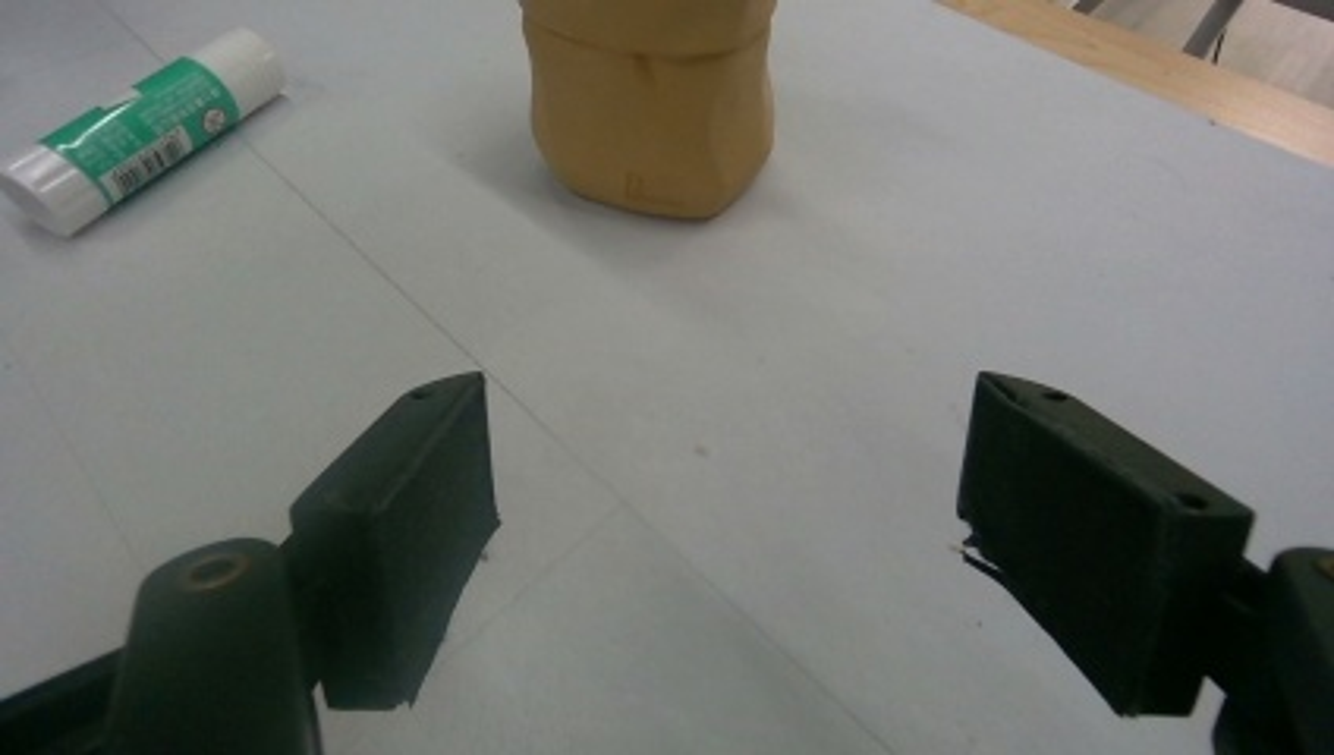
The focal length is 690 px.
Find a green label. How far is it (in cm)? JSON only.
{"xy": [130, 136], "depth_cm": 21.9}
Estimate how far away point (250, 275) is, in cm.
21.3
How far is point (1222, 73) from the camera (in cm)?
34.4
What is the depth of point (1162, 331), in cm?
21.5
